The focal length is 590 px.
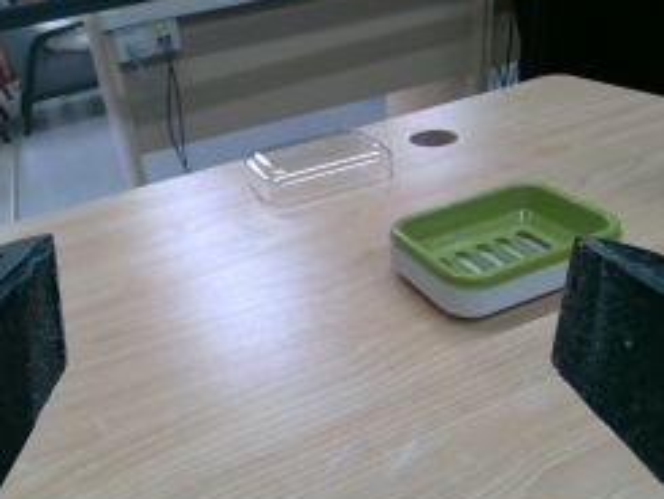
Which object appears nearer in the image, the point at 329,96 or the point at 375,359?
the point at 375,359

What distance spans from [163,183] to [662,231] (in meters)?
0.450

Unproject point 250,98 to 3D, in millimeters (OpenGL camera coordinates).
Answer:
(-223, 407, -1575)

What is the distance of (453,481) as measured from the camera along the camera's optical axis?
0.921 feet

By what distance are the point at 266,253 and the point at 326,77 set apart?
1257mm

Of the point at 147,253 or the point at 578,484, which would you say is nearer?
the point at 578,484

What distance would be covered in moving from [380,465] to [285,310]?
0.465ft

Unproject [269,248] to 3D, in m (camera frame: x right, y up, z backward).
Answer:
(-0.052, 0.001, -0.479)

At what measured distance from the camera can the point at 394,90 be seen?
1.738m

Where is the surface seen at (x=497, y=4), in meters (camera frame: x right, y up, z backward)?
(0.449, 0.680, -1.706)

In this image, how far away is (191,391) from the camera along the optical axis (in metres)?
0.340

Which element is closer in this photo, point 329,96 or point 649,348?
point 649,348

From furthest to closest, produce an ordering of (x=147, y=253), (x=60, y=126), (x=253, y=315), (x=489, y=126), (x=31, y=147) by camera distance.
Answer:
1. (x=60, y=126)
2. (x=31, y=147)
3. (x=489, y=126)
4. (x=147, y=253)
5. (x=253, y=315)

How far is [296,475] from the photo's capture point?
0.938 feet

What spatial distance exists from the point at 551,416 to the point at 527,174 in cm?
29.6

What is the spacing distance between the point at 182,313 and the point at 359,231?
6.41 inches

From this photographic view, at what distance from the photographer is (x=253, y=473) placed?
0.944 feet

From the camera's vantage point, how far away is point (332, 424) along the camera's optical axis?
12.35 inches

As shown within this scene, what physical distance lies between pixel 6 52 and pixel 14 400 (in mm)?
3429

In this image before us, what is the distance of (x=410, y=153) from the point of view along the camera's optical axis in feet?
2.056

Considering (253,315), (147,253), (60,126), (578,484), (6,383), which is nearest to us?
(6,383)

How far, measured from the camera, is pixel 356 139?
62.3 centimetres

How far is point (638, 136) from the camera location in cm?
60.4
